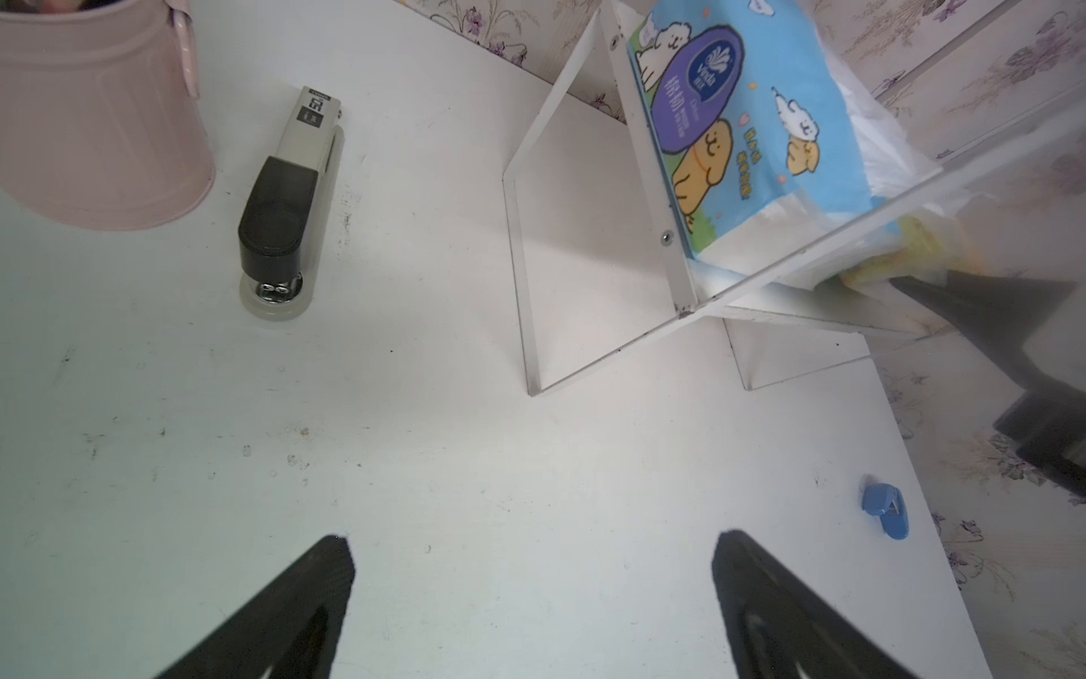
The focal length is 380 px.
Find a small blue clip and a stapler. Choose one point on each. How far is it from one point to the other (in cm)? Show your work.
Small blue clip: at (884, 503), depth ≈ 46.2 cm
Stapler: at (284, 218), depth ≈ 20.1 cm
Gap in the image plane ≈ 60.9 cm
Depth gap = 46.2 - 20.1 = 26.1 cm
Straight-line distance = sqrt(gap in the image plane^2 + depth gap^2) = sqrt(60.9^2 + 26.1^2) = 66.3 cm
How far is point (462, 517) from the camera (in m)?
0.246
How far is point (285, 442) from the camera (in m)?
0.215
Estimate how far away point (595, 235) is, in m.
0.404
